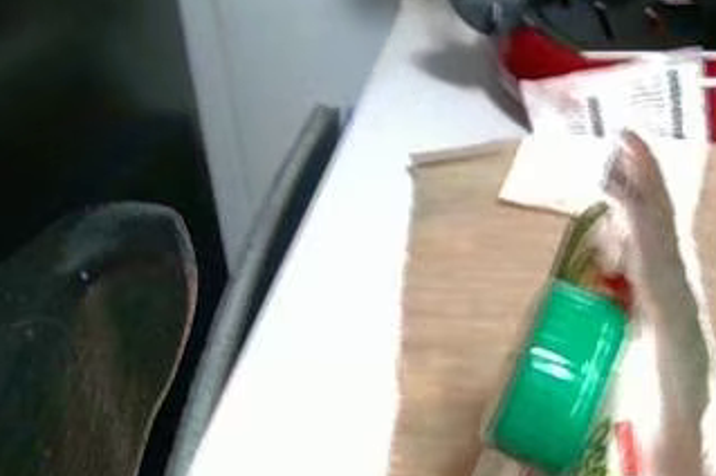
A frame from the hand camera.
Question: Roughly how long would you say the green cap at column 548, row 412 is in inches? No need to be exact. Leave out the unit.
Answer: 1

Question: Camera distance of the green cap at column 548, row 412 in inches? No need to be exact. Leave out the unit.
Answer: 6

